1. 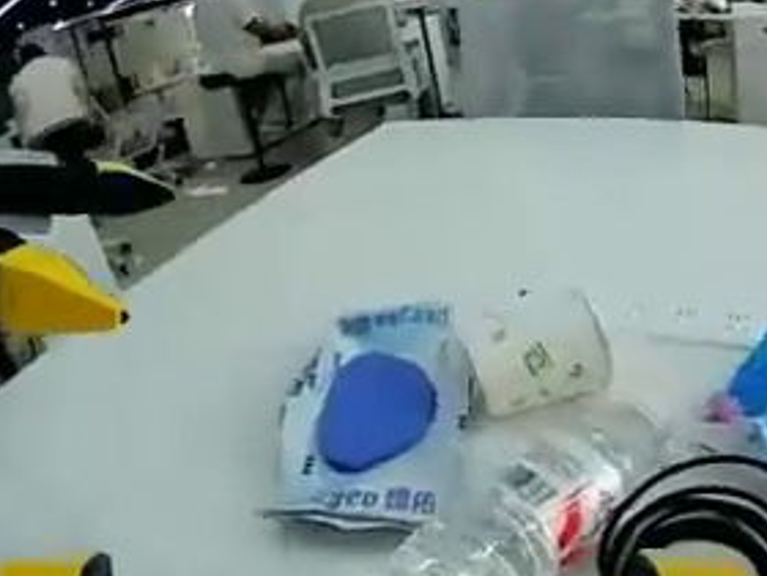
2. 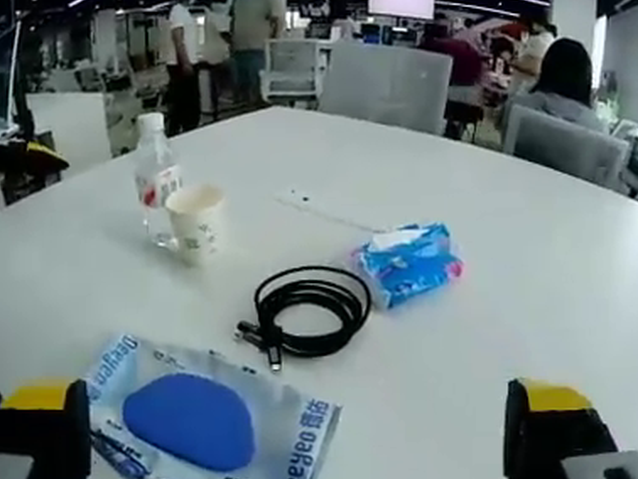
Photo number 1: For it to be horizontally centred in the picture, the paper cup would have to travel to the left.
